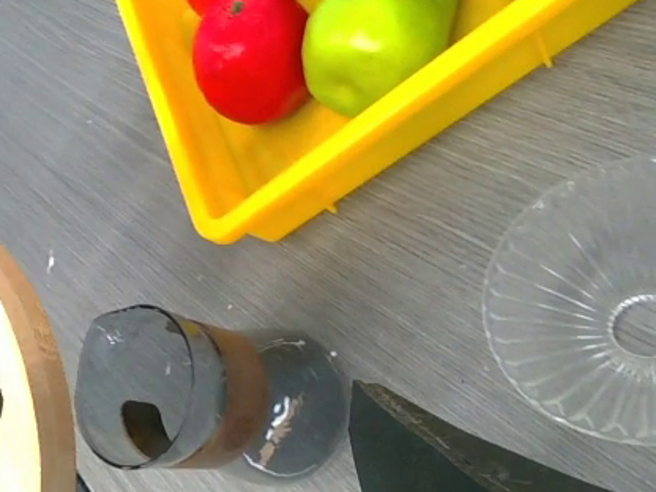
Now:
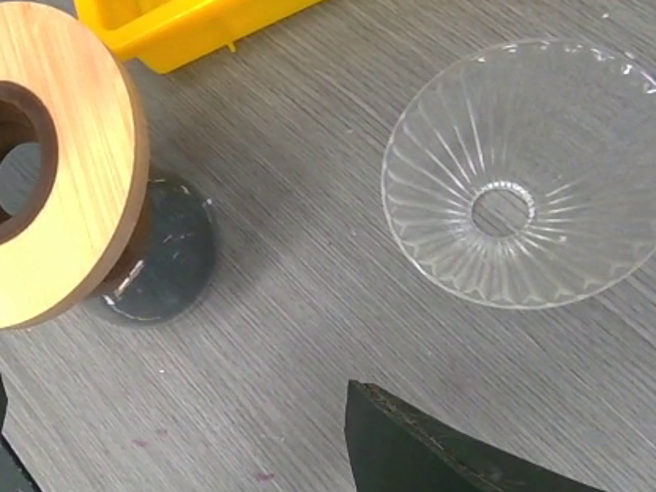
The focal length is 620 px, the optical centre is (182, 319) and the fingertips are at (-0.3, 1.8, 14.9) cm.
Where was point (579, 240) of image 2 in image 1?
out of view
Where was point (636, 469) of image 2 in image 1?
out of view
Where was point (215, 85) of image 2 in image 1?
[324, 244]
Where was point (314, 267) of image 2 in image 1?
[450, 407]
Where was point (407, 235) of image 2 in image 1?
[524, 375]
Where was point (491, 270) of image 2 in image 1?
[639, 398]
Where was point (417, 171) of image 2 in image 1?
[526, 304]
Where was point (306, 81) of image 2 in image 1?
[410, 225]
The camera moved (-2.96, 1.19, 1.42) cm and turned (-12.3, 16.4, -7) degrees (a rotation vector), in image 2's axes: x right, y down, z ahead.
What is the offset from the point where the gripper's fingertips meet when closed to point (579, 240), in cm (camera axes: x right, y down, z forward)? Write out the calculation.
Match in image 1: out of view, so can't triangulate
Estimated depth ≈ 23.7 cm
Right of the camera ≈ 15.4 cm
Down from the camera ≈ -3.1 cm
From the fingertips = (right, down, depth) − fingertips = (15.4, -3.1, 23.7) − (-0.3, 1.8, 14.9) = (15.7, -4.9, 8.8) cm
Would closing now pinch that exact spot? no
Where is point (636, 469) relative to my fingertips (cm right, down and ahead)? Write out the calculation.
Match in image 1: out of view, so can't triangulate
Estimated depth ≈ 26.2 cm
Right of the camera ≈ 19.5 cm
Down from the camera ≈ 6.4 cm
From the fingertips = (right, down, depth) − fingertips = (19.5, 6.4, 26.2) − (-0.3, 1.8, 14.9) = (19.8, 4.6, 11.3) cm
Would closing now pinch that exact spot? no
